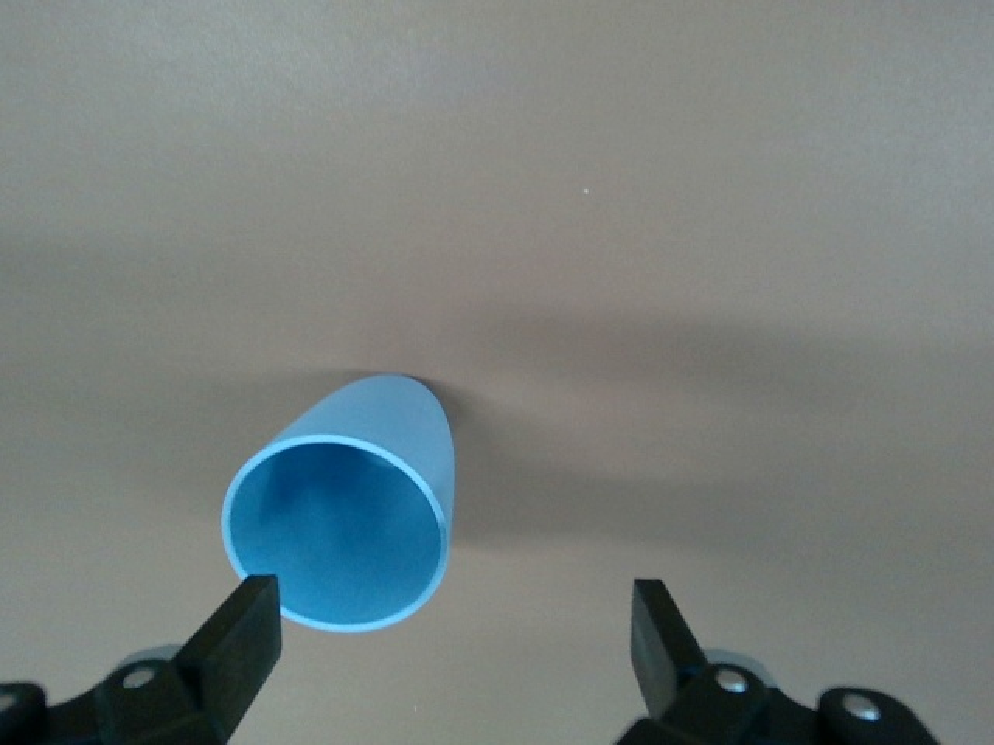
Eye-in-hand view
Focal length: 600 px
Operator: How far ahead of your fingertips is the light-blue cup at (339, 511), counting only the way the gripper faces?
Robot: 10.2 centimeters
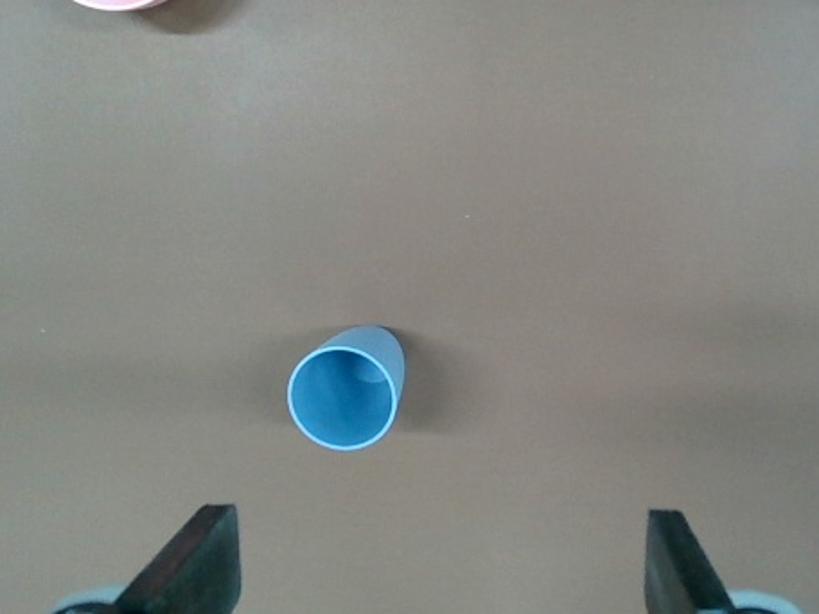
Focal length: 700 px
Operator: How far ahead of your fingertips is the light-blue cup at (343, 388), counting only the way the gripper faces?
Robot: 39.9 centimeters
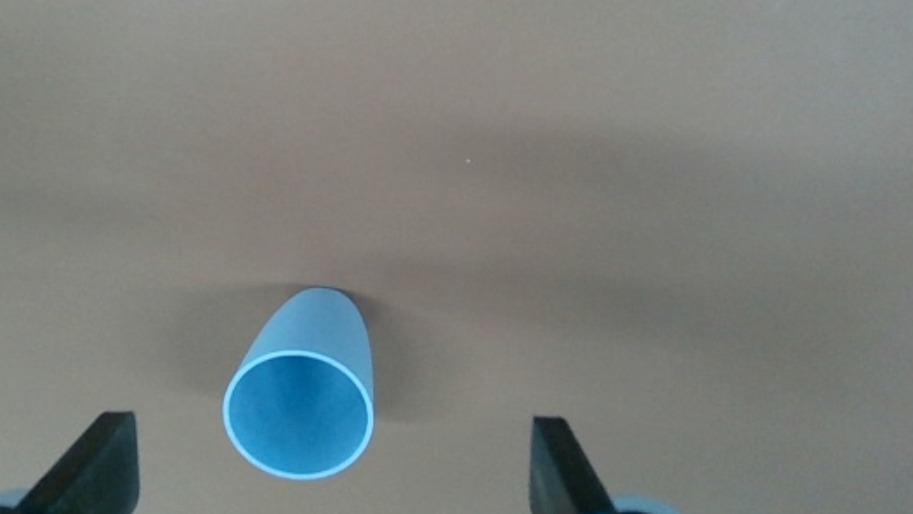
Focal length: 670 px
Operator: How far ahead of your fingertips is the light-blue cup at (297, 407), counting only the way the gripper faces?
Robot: 23.1 centimeters
